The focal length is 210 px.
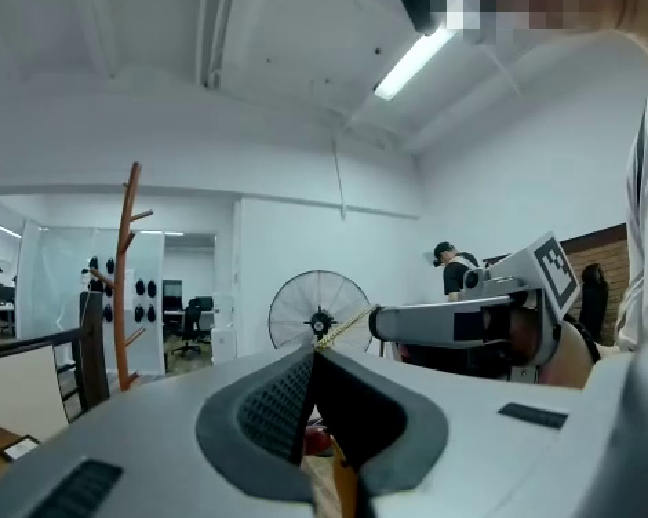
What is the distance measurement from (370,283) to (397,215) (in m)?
0.982

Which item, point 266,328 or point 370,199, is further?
point 370,199

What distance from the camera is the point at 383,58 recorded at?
1593mm

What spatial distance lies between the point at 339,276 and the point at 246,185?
1.158 meters

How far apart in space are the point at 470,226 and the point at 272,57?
291.9 cm

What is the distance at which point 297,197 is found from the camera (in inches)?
76.64

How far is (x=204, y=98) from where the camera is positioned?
1.638m

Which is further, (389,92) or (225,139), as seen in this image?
(225,139)

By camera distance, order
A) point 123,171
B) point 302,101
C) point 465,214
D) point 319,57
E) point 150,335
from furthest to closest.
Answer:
point 150,335
point 465,214
point 302,101
point 319,57
point 123,171

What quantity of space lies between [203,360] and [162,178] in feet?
11.909

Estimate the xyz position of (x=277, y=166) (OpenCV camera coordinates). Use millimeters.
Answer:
(-452, -922, 1911)

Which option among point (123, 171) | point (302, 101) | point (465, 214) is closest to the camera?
point (123, 171)

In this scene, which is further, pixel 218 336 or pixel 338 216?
pixel 218 336

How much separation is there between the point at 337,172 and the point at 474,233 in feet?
5.881

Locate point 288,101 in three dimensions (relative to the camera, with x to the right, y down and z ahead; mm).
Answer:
(-388, -1826, 2013)

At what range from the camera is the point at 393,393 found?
0.067m

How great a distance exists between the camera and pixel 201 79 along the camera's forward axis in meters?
1.544

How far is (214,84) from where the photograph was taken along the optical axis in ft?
5.352

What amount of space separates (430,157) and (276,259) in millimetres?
2619

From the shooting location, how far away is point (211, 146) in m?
1.637

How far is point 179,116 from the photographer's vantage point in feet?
4.959

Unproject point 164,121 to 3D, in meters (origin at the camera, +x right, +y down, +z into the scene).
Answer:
(-1.523, -1.308, 1.440)

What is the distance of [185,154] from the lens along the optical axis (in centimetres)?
151.4
